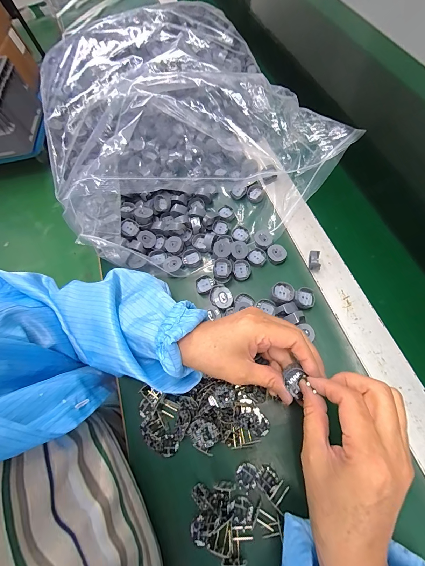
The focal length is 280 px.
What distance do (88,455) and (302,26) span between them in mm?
1937

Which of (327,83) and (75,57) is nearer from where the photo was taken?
(75,57)

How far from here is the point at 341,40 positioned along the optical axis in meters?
1.379

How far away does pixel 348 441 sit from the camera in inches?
7.90

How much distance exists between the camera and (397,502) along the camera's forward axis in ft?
0.613

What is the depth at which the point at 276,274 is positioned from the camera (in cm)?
39.7

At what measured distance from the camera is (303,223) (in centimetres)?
41.8

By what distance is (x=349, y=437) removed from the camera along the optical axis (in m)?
0.201

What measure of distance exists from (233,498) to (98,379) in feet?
0.663

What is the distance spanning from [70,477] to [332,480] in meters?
0.218

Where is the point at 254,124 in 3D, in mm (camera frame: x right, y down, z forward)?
(59, -221, 366)

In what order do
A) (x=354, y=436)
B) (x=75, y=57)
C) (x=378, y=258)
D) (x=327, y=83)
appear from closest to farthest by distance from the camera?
(x=354, y=436)
(x=378, y=258)
(x=75, y=57)
(x=327, y=83)

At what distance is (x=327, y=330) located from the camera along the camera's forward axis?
1.179 feet

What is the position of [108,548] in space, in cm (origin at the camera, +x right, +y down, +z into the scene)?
(-8.1, 20.8, 23.8)

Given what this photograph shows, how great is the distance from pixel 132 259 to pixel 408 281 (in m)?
0.400

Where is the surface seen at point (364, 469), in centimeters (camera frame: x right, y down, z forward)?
(10.0, 12.1, 18.7)

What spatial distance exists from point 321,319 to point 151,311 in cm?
21.8

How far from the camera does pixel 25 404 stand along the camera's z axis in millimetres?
258

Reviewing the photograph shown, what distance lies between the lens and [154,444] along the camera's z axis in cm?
33.9

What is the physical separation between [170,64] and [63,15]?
0.811 m

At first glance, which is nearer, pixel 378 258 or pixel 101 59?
pixel 378 258

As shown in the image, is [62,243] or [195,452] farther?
[62,243]

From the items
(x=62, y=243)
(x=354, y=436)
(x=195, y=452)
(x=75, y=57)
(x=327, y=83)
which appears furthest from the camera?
(x=327, y=83)
